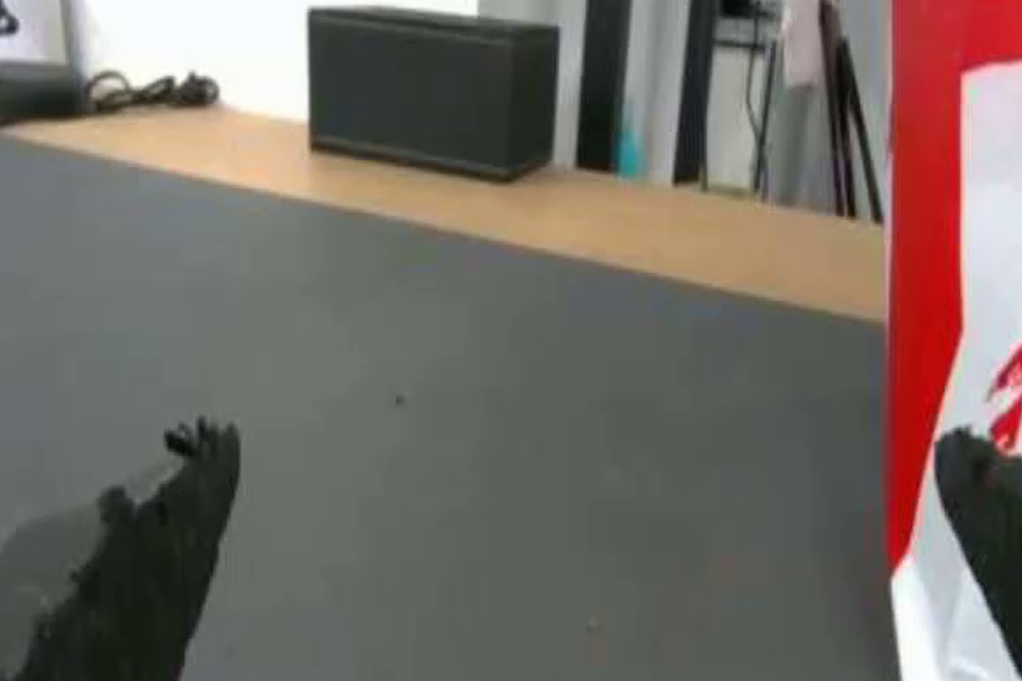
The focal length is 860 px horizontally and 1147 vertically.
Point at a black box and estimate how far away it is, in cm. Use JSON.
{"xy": [419, 88], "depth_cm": 74.9}
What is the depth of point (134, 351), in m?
0.437
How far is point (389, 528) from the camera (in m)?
0.329
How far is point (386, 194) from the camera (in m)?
0.694
